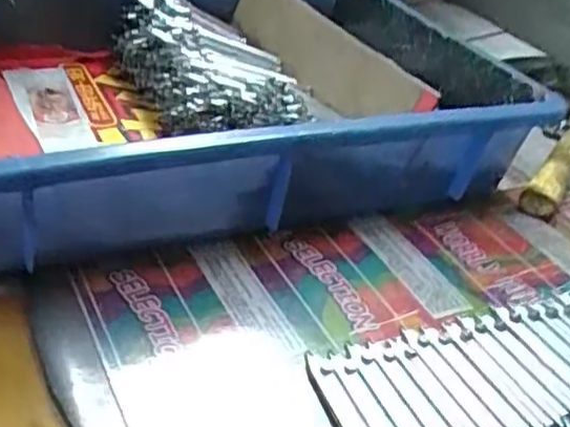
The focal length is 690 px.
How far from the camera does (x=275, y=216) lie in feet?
1.400

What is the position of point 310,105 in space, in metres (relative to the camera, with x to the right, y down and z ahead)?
(0.015, -0.066, 0.424)

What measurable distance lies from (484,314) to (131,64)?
13.49 inches

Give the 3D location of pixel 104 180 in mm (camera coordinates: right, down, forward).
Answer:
(-90, -16, 333)

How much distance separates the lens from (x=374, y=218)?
0.469m

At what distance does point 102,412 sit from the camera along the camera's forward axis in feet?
0.987

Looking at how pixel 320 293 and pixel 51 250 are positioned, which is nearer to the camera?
pixel 51 250

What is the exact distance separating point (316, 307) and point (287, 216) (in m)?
0.070

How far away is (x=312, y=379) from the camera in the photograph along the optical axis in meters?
0.346

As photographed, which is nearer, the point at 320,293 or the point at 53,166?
the point at 53,166

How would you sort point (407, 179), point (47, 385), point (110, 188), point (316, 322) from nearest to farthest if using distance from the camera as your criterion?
point (47, 385) < point (110, 188) < point (316, 322) < point (407, 179)

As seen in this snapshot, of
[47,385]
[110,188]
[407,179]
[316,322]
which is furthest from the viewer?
[407,179]

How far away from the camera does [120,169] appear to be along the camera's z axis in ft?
1.082

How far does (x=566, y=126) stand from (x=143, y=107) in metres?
0.353

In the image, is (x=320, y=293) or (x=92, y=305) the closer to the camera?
(x=92, y=305)

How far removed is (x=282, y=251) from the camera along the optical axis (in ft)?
1.405

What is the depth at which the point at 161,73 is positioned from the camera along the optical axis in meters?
0.504

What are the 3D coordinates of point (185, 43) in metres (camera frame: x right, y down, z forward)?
(-0.073, -0.124, 0.495)

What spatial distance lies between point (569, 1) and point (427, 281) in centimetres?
39.5

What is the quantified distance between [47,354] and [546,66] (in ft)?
1.768

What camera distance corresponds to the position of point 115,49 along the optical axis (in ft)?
1.858

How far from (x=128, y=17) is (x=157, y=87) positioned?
8.3 centimetres

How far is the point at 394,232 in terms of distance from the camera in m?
0.459
